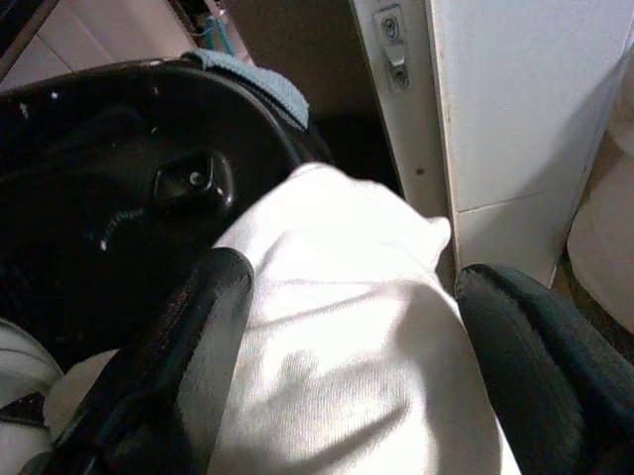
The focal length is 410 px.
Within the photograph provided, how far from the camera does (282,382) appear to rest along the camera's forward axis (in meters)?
0.090

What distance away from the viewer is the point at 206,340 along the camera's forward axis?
0.072 m

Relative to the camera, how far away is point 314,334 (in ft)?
0.321

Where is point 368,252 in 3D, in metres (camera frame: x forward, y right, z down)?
(0.136, 0.016, 0.006)

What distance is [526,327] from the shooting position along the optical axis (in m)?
0.071

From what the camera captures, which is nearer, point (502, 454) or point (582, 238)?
point (502, 454)

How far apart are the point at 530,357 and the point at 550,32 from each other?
253 millimetres

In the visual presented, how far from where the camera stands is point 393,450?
0.260 feet

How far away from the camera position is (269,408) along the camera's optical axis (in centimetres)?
8.8

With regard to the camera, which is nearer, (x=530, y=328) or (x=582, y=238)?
(x=530, y=328)

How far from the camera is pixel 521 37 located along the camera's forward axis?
0.834 feet

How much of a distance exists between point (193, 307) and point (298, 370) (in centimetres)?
3.1

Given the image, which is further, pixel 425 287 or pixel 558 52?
pixel 558 52

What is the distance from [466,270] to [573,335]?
0.098 feet

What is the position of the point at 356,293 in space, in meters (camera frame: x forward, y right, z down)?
(0.111, 0.010, 0.016)

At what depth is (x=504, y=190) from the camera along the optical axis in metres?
0.370

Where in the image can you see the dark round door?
(128, 178)

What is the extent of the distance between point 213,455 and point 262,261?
5.8cm
